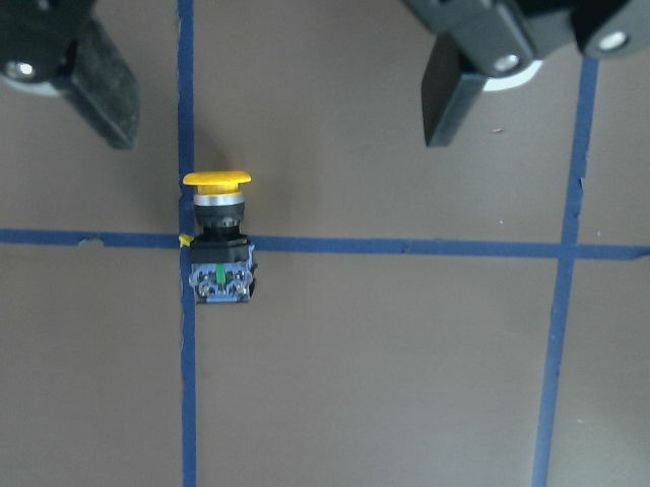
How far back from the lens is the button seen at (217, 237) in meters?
0.275 m or so.

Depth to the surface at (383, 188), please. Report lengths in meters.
Around 0.293 m.

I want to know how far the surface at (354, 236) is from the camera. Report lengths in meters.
It's 0.299 m away.

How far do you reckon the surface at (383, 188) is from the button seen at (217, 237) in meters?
About 0.104 m apart.

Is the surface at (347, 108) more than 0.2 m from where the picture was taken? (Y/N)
Y

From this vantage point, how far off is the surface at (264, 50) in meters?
The depth is 0.281 m.

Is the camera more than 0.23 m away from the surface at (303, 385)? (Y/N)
Y

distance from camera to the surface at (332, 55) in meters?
About 0.281 m from the camera.

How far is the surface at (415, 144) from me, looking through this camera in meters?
I'd estimate 0.288 m.

